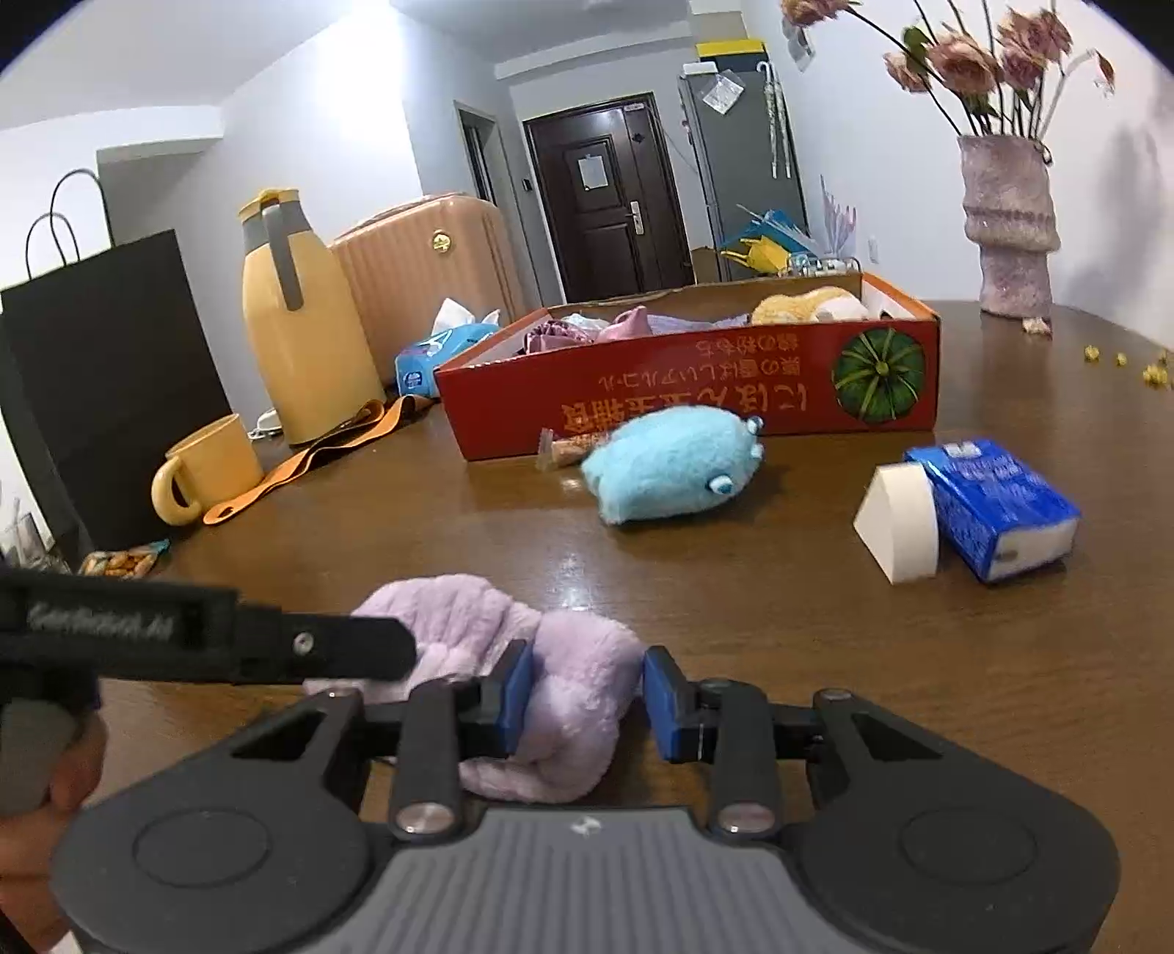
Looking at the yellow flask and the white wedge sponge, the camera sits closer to the white wedge sponge.
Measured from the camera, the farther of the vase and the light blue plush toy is the vase.
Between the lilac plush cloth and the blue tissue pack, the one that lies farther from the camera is the blue tissue pack.
